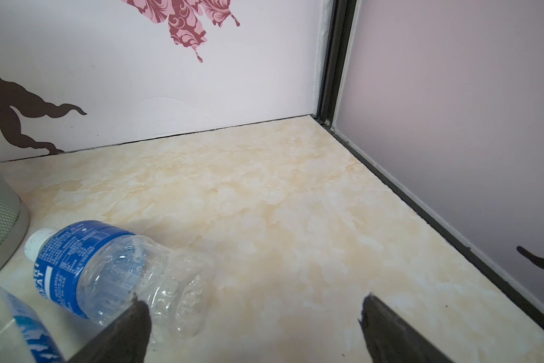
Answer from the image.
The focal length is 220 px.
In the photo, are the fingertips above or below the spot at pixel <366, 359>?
above
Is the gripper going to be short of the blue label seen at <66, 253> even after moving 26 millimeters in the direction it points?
yes
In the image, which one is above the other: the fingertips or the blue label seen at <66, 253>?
the blue label seen at <66, 253>
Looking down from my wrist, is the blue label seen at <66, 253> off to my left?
yes
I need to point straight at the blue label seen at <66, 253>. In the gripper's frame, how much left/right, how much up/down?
138 millimeters to the left, then 28 millimeters down
